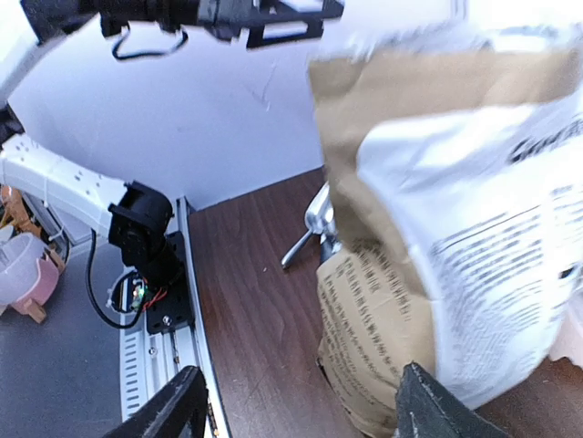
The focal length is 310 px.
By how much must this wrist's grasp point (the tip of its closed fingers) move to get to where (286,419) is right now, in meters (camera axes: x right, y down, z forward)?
(-0.011, 0.148, 0.172)

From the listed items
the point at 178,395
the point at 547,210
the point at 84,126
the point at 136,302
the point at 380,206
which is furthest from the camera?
the point at 84,126

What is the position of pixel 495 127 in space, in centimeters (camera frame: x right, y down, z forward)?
(7.7, -3.5, 9.9)

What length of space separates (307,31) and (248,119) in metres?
0.320

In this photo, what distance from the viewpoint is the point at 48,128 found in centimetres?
43.3

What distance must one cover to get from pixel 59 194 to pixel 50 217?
29.3 centimetres

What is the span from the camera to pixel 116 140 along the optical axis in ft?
1.637

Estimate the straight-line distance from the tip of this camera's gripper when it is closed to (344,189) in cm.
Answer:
6.9

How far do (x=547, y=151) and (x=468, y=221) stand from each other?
59 mm

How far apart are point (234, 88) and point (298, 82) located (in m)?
0.126

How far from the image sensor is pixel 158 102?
0.494 m

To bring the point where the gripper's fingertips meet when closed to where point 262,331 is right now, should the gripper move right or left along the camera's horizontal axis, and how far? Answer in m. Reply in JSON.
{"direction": "left", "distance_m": 0.041}

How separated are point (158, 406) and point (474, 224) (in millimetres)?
144

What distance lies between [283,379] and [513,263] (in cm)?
25.6

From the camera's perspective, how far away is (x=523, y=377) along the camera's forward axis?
0.510 feet

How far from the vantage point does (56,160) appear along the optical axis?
31.2 centimetres

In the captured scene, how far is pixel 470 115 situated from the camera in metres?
0.098

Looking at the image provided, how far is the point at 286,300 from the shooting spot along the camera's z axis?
383 millimetres

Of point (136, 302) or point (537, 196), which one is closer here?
point (537, 196)

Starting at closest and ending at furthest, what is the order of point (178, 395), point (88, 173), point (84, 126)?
point (178, 395) → point (88, 173) → point (84, 126)

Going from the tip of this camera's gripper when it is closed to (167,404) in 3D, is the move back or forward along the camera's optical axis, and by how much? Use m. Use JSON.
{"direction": "back", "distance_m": 0.025}

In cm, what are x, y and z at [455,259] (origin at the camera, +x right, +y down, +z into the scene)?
(7.3, 2.0, 12.9)

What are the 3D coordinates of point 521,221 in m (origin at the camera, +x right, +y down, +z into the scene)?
(0.117, 0.002, 0.131)

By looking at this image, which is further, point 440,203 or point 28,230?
point 28,230

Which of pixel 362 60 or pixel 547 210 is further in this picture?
pixel 547 210

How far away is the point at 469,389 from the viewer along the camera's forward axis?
5.00 inches

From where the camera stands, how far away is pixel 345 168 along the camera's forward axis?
10.6 centimetres
